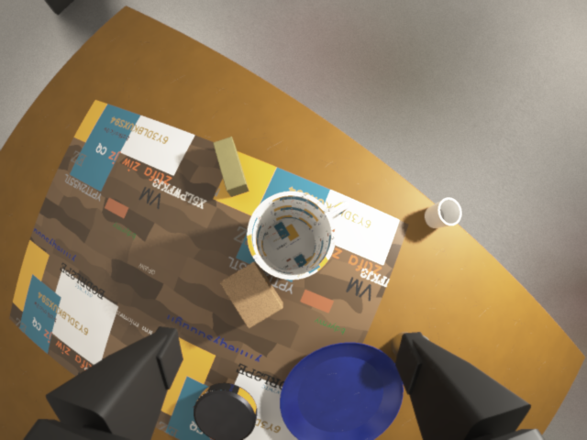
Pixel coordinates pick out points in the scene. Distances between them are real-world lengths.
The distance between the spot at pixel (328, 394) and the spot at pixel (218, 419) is 15 cm.
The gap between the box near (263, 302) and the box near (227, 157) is 10 cm.
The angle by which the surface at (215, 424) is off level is 0°.
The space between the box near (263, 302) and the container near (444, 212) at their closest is 23 cm.
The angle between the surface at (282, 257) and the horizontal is 0°.
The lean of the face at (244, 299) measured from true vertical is 90°.
